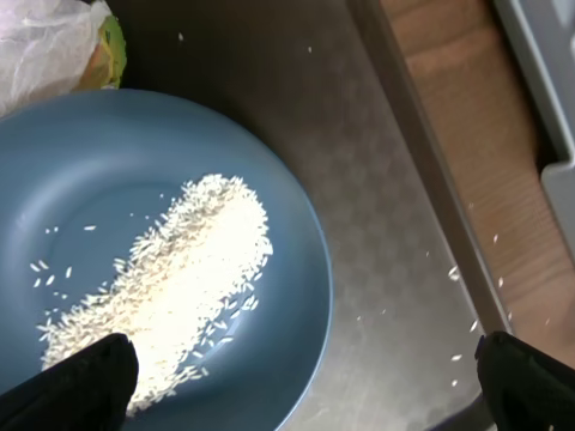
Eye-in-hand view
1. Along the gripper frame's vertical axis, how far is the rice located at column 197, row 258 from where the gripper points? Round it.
Down by 5 centimeters.
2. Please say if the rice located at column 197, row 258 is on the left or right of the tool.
Left.
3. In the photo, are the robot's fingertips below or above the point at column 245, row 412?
Above.
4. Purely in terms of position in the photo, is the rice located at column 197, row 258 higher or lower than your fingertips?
Higher.
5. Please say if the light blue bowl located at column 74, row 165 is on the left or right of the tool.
Left.
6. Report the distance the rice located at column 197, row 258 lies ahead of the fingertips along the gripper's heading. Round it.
13 centimeters.
